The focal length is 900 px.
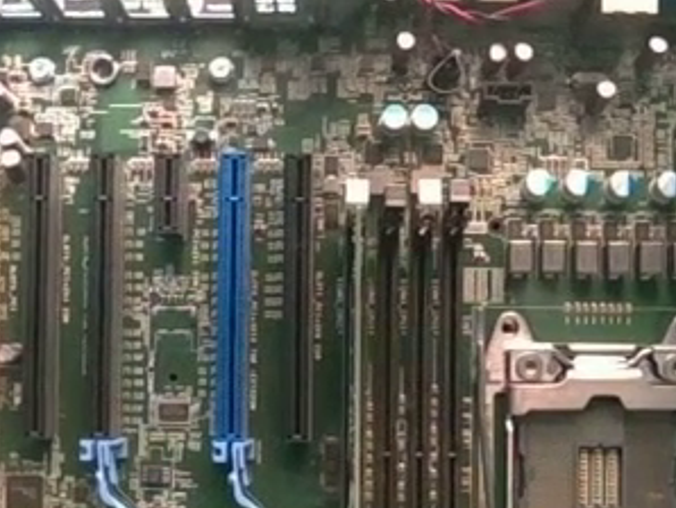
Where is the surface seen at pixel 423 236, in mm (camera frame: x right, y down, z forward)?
(27, -5, 288)

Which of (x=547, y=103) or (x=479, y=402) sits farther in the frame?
(x=547, y=103)

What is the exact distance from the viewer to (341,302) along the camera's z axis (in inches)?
11.38

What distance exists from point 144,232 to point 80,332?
0.126 feet

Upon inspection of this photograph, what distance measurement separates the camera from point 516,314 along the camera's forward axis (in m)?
0.29

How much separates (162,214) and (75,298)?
0.133 ft

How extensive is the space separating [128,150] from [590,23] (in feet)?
0.50

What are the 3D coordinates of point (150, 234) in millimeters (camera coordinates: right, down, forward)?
(-61, -6, 292)

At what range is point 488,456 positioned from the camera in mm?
278

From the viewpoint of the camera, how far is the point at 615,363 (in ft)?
0.93

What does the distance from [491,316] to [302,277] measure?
0.203ft

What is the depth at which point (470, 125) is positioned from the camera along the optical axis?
0.978ft

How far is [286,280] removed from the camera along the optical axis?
0.28 m

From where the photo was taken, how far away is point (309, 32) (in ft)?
0.99

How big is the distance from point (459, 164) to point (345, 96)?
0.04 m

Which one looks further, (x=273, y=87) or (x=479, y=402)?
(x=273, y=87)

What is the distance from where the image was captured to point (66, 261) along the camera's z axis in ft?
0.95

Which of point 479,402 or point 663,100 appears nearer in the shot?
point 479,402

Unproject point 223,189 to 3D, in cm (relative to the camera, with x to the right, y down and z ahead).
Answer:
(-3.6, -2.0, 28.4)

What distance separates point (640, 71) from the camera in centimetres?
30.1

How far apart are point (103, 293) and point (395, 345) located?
94 millimetres
